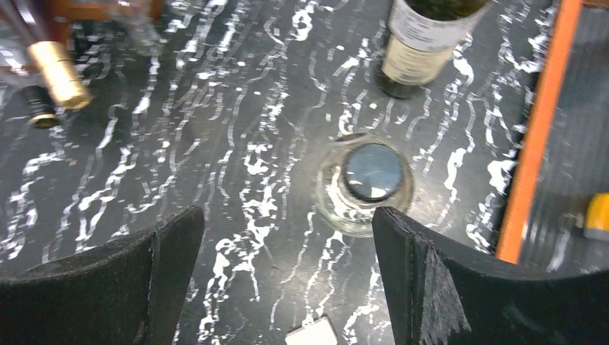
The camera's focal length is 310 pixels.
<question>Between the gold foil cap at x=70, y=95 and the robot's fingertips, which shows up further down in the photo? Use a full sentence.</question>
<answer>The robot's fingertips are further down in the photo.</answer>
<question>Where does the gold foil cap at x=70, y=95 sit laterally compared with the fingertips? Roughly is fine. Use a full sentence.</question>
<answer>Taken left-right from the claw, the gold foil cap at x=70, y=95 is located 22 centimeters left.</answer>
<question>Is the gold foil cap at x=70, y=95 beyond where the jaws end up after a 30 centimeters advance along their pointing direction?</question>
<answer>no</answer>
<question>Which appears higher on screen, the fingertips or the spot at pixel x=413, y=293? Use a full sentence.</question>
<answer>The fingertips are higher in the image.</answer>
